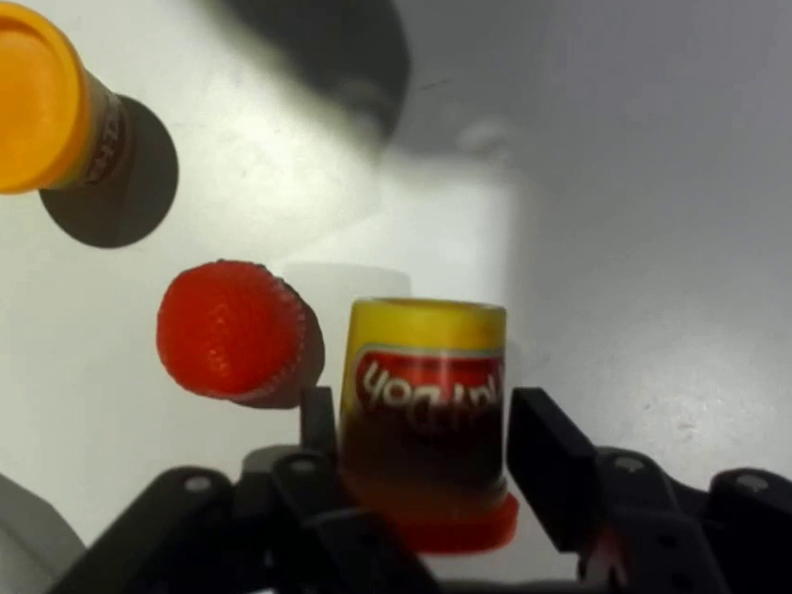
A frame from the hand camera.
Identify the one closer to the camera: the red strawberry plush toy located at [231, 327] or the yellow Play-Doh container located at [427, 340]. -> The yellow Play-Doh container is closer to the camera.
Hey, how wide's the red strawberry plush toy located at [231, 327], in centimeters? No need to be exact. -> About 4 cm, judging by the image.
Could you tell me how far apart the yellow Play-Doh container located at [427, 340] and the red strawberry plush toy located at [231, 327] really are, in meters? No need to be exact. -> Best guess: 0.06 m.
